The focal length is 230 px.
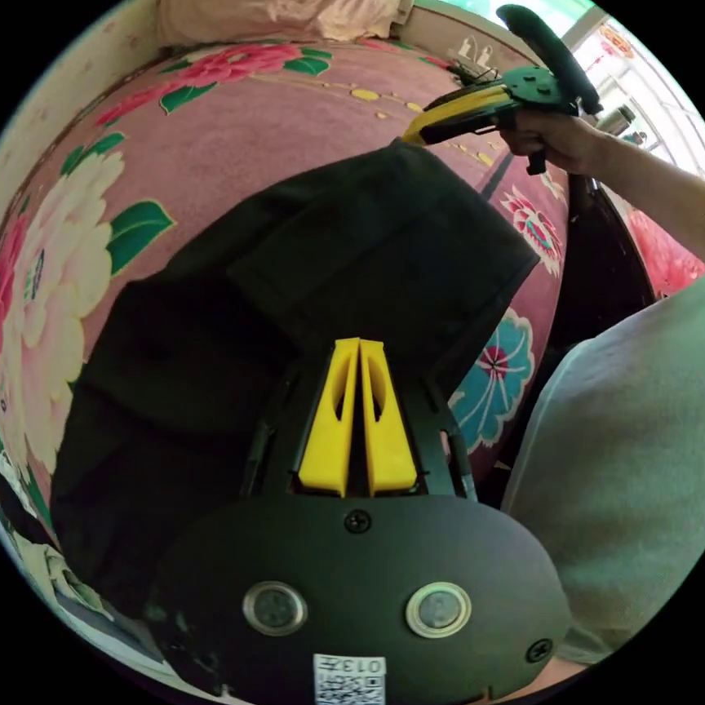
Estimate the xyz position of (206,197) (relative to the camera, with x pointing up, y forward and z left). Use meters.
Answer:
(0.185, 0.206, 0.178)

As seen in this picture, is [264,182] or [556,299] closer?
[264,182]

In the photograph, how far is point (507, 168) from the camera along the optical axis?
31.5cm

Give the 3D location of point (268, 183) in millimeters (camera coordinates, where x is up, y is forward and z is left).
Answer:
(202, 220, 103)

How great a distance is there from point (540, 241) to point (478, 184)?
15.8 centimetres

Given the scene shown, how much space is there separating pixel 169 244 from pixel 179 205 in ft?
0.197

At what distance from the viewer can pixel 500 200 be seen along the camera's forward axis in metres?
0.288

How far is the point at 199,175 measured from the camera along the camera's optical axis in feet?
0.681

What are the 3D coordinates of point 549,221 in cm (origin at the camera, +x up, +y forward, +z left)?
(27.4, 32.5, -41.7)

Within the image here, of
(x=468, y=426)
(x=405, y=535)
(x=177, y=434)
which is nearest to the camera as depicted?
(x=405, y=535)

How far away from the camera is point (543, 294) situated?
0.933ft

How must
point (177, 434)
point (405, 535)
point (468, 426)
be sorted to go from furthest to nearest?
point (468, 426)
point (177, 434)
point (405, 535)

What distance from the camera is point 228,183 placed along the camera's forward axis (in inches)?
8.35

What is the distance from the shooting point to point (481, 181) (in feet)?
0.936

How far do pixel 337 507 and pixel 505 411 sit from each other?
280mm

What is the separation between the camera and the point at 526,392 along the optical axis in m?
0.258

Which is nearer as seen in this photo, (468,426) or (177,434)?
(177,434)

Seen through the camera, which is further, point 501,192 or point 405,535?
point 501,192

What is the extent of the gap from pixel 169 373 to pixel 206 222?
0.167m

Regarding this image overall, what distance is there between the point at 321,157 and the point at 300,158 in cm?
2.9

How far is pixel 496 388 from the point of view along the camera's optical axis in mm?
244

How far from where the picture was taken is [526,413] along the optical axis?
0.256m

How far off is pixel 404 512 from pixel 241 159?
0.379 metres
